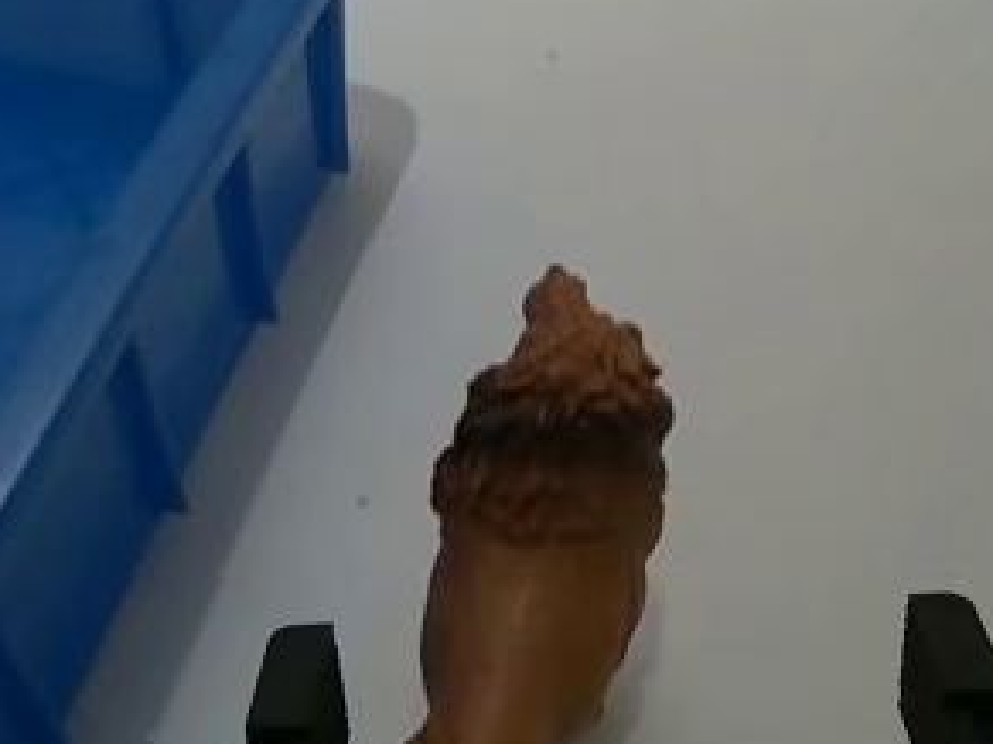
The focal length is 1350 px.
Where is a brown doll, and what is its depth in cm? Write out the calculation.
Pixel: (530, 595)
Edges: (429, 604), (632, 636)
Size in pixels = √((632 - 429)² + (636 - 604)²) = 206 px
Physical size ≈ 2.9 cm
Depth = focal length · physical size / size in pixels = 1350 · 2.9 / 206 = 19.0 cm
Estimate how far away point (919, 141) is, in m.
0.338
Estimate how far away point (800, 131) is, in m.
0.337
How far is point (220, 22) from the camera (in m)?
0.300
